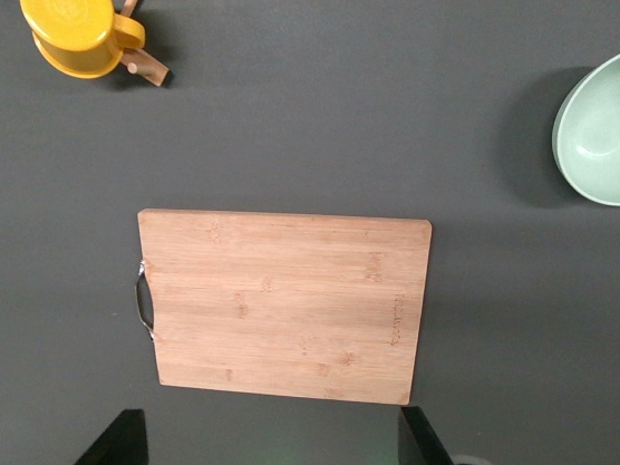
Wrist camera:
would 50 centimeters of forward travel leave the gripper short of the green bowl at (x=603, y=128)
No

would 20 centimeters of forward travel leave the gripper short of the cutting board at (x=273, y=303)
Yes

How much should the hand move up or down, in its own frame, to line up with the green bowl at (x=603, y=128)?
Up 0.178 meters

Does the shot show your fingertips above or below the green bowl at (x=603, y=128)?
Below

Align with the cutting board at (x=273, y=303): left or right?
Left

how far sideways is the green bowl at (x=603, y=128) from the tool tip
Right 0.301 meters

